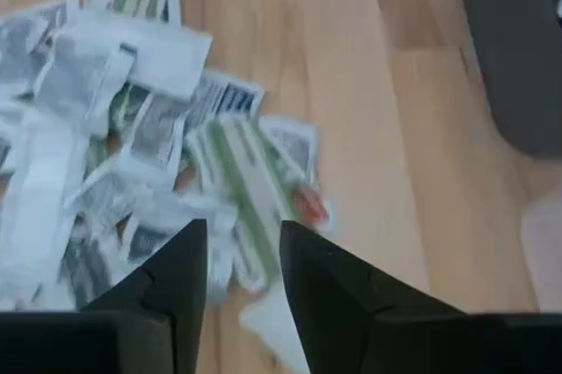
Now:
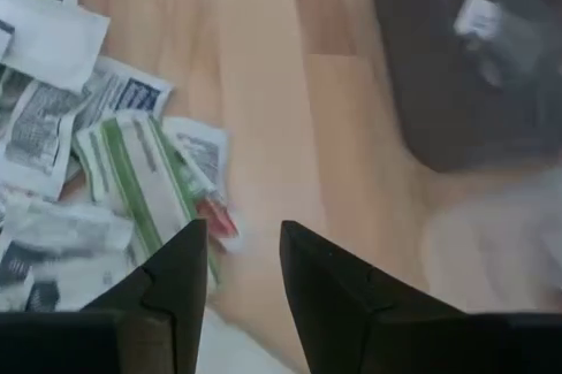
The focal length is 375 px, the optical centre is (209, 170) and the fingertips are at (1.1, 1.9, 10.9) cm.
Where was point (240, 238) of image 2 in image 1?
[330, 223]
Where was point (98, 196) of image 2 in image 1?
[206, 186]
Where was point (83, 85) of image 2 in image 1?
[191, 95]
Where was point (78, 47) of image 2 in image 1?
[187, 63]
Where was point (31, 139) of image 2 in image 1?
[150, 140]
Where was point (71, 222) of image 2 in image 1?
[185, 208]
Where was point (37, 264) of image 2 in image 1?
[160, 241]
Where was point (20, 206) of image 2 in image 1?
[143, 195]
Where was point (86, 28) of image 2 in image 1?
[193, 46]
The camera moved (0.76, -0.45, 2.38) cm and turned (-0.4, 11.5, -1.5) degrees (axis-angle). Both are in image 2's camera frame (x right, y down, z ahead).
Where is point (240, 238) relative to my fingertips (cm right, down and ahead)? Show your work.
Same point in image 1: (330, 223)
Lens distortion: small
Without the rotation = (330, 223) rotated by (0.4, -11.5, 1.5) degrees = (250, 220)
Disparity in y = 220 - 238 = -18 px
Pixels from centre = 220 - 170 = 50 px
Depth = (focal length · move down - pixels from centre · move ahead) / disparity = (375 · (-0.45) - 50 · 2.38) / (-18) = (-168.75 - 119) / (-18) = -287.75 / (-18) = 16.0 cm
Right of the camera = (x - centre x) · depth / focal length = (240 - 209) · 16.0 / 375 = 1.3 cm
Down from the camera = (y - centre y) · depth / focal length = (238 - 170) · 16.0 / 375 = 2.9 cm
From the fingertips = (right, down, depth) - fingertips = (1.3, 2.9, 16.0) - (1.1, 1.9, 10.9) = (0.2, 1.0, 5.1) cm
Would closing now pinch that exact spot? no
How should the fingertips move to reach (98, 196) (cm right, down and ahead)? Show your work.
Same point in image 1: (206, 186)
Lens distortion: small
Without the rotation = (206, 186) rotated by (0.4, -11.5, 1.5) degrees = (129, 183)
Disparity in x = 129 - 98 = 31 px
Pixels from centre = 129 - 209 = -80 px
Depth = (focal length · move right - pixels from centre · move ahead) / disparity = (375 · 0.76 - (-80) · 2.38) / 31 = (285 - (-190.4)) / 31 = 475.4 / 31 = 15.3 cm
Right of the camera = (x - centre x) · depth / focal length = (98 - 209) · 15.3 / 375 = -4.5 cm
Down from the camera = (y - centre y) · depth / focal length = (196 - 170) · 15.3 / 375 = 1.1 cm
From the fingertips = (right, down, depth) - fingertips = (-4.5, 1.1, 15.3) - (1.1, 1.9, 10.9) = (-5.6, -0.8, 4.4) cm
Would closing now pinch that exact spot? no
